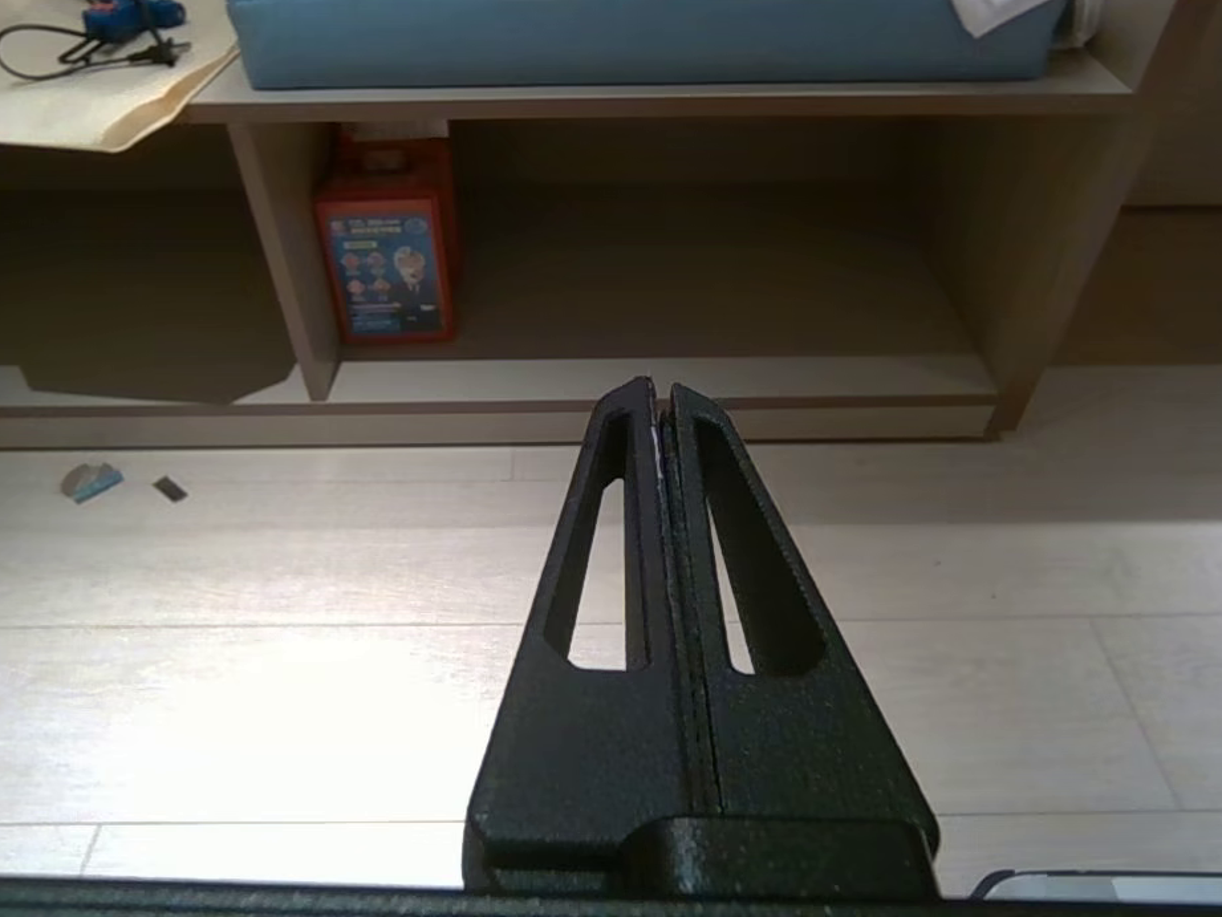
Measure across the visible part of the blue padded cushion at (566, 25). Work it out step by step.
Actual size ~ 69.6 cm
Endpoints: (235, 25), (1055, 25)
Size in pixels = 1055 - 235 = 820 px
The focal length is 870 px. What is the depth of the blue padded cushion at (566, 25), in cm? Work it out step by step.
Distance = focal length * actual size / size in pixels = 870 * 69.6 / 820 = 73.8 cm
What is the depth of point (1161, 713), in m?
0.794
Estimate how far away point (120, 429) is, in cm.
100.8
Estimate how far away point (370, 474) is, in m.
1.010
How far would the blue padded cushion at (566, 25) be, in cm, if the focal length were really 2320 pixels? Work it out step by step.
Distance = focal length * actual size / size in pixels = 2320 * 69.6 / 820 = 196.9 cm
